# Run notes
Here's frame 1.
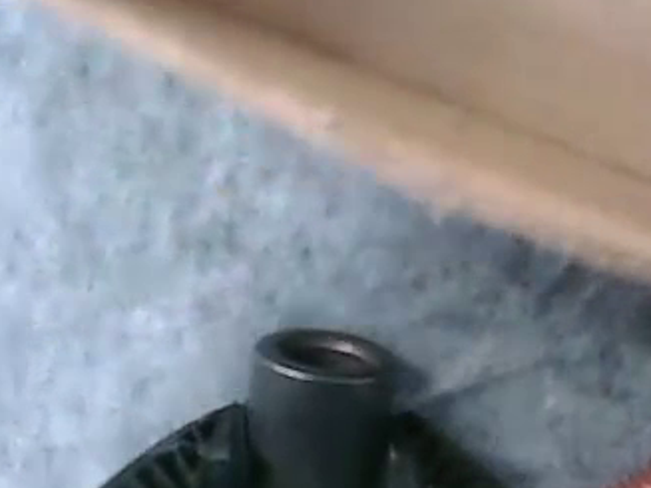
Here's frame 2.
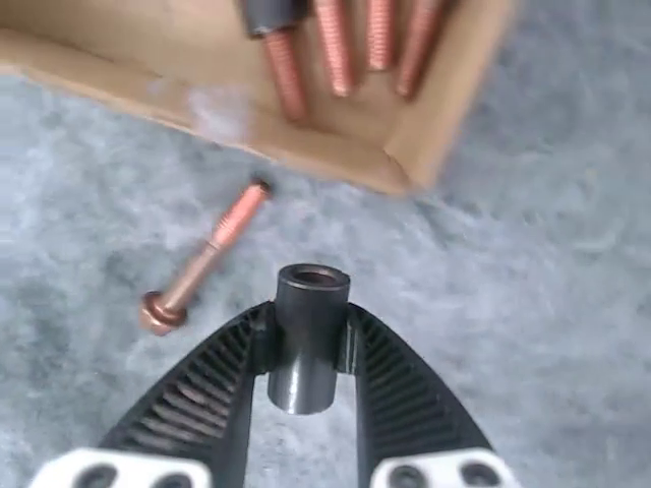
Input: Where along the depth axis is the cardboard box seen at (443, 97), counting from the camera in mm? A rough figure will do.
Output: About 137mm
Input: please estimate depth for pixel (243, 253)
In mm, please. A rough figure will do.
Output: About 187mm
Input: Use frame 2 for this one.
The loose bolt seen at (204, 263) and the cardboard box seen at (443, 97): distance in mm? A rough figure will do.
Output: About 111mm
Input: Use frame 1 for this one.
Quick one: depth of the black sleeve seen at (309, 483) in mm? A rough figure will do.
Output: About 112mm
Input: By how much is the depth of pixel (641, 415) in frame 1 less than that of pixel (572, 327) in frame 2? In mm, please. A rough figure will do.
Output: 79mm
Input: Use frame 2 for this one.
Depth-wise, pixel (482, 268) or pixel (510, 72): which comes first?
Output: Pixel (510, 72)
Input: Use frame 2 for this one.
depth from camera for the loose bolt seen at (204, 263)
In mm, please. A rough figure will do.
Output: About 185mm
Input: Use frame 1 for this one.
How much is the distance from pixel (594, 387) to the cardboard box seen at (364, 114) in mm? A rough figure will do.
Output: About 55mm
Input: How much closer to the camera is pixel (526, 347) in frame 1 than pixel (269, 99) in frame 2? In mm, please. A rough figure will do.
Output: 46mm
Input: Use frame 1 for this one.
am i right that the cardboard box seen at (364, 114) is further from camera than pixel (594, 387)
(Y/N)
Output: N
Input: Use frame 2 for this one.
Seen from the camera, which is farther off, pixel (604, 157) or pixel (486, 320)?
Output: Pixel (486, 320)
